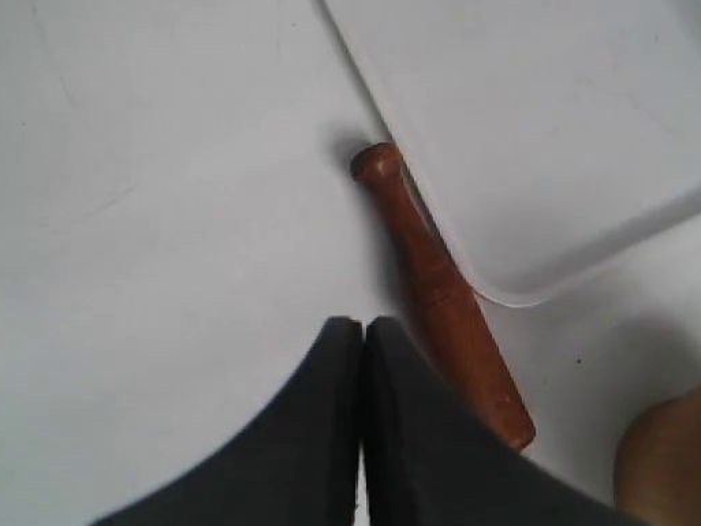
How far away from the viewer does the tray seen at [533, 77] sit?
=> around 0.35 m
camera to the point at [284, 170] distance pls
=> around 0.32 m
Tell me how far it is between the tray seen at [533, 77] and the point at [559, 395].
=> around 0.16 m
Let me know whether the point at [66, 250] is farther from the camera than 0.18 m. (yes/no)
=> yes
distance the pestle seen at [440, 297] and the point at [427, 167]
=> around 0.07 m
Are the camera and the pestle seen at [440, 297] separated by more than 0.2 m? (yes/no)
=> yes
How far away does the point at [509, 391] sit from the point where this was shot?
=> around 0.30 m
